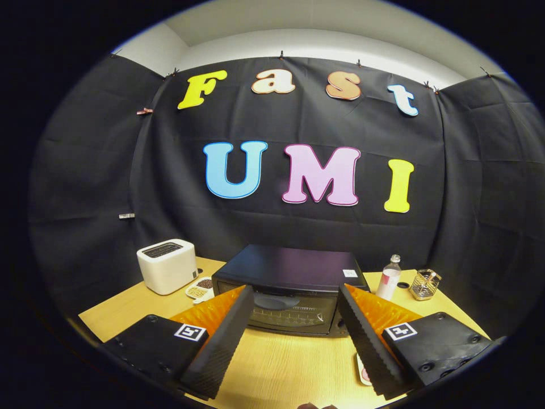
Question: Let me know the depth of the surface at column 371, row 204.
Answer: Approx. 81.4 centimetres.

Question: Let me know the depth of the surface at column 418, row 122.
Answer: Approx. 73.8 centimetres.

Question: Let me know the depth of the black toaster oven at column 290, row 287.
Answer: Approx. 31.1 centimetres.

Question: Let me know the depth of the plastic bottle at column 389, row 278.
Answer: Approx. 44.6 centimetres.

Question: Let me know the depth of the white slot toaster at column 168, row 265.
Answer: Approx. 47.6 centimetres.

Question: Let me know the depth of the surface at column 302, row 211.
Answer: Approx. 85.1 centimetres.

